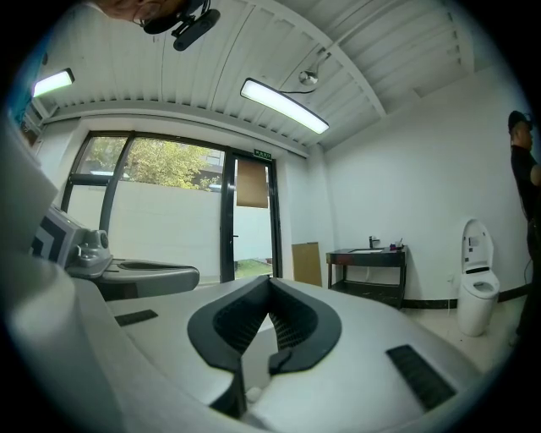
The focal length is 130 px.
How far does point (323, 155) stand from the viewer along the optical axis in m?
2.315

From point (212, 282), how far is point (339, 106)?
3.164 metres

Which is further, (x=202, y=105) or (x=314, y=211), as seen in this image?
(x=314, y=211)

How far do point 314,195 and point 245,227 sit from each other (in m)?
1.385

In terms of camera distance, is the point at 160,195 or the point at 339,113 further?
the point at 339,113

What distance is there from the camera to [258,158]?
2311 millimetres

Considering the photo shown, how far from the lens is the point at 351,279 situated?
1.693m

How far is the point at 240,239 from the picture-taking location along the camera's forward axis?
1.847m

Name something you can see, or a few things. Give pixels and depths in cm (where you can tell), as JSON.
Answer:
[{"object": "toilet", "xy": [476, 278]}, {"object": "black table", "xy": [369, 262], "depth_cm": 113.3}]

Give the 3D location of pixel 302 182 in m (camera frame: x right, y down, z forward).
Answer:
(0.638, -0.547, 2.304)

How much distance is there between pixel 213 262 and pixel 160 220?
91.5 centimetres

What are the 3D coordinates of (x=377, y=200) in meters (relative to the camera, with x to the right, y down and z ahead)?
(1.556, -0.163, 1.483)

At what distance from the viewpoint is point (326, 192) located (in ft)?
6.847

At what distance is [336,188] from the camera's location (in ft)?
6.920

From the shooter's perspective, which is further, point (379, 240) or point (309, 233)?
point (309, 233)

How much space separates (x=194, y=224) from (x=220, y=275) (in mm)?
789

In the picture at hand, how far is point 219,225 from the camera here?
5.789 feet

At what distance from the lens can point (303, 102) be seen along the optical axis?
146.4cm
